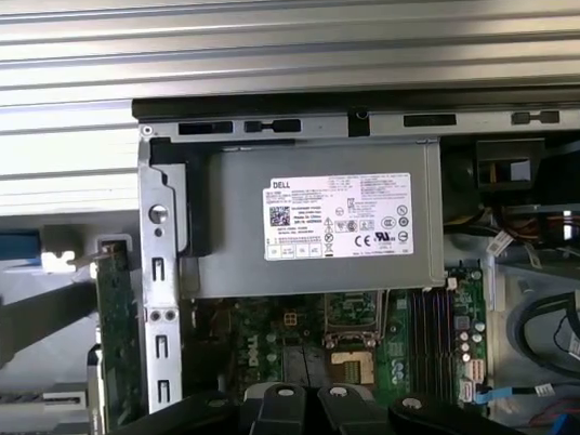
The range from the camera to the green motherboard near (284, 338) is 36.4 cm.
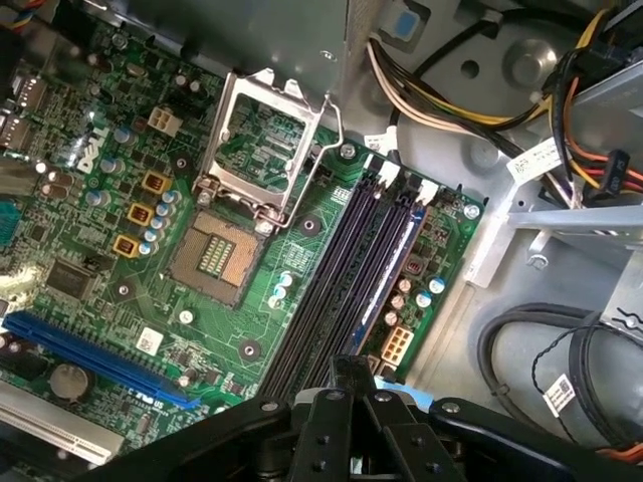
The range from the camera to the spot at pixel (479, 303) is 22.7 cm.
